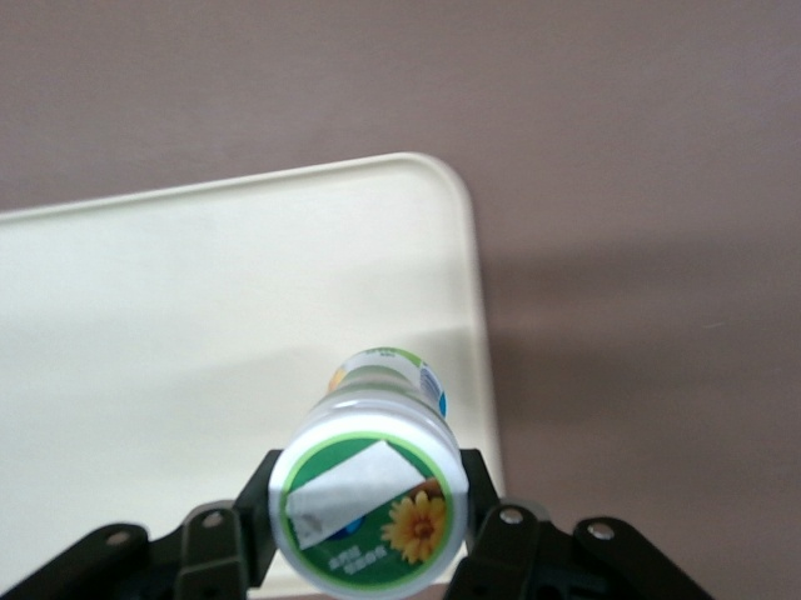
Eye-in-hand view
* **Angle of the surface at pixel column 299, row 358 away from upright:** 90°
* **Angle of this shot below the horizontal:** 78°
